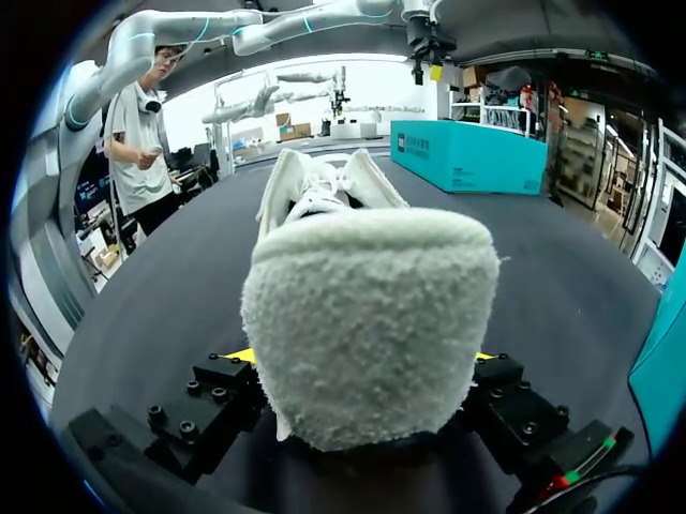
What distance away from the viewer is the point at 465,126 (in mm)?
316

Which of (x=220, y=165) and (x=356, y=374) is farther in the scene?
(x=220, y=165)

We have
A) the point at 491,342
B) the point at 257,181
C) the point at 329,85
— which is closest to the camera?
the point at 491,342

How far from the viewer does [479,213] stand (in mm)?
313

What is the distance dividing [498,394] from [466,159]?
0.412 meters

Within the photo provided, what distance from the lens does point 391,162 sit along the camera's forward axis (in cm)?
65.5

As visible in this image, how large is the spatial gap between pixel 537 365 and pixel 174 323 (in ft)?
0.981

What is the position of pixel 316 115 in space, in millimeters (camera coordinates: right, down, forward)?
(-773, -2646, 3329)

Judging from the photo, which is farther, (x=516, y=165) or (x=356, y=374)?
(x=516, y=165)

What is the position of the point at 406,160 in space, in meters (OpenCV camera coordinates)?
(0.125, -0.279, 0.552)

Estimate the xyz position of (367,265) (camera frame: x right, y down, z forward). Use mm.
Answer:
(1, 0, 46)

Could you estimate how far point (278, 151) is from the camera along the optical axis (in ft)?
4.473

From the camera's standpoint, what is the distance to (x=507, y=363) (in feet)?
0.223

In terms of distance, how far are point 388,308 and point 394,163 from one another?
0.682 m

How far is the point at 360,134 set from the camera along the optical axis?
173.4cm

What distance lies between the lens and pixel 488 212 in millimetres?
316

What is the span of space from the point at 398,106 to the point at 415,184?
13.405 ft

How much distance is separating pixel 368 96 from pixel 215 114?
9.759 feet

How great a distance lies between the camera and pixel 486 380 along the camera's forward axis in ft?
0.207

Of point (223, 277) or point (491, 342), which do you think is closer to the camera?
point (491, 342)

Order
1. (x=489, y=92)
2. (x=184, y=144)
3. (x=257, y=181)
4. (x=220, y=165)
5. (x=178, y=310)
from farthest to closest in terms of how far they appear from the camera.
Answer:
(x=184, y=144) → (x=489, y=92) → (x=220, y=165) → (x=257, y=181) → (x=178, y=310)

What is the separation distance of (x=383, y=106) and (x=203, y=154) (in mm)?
3091

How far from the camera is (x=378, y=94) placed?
10.637 feet
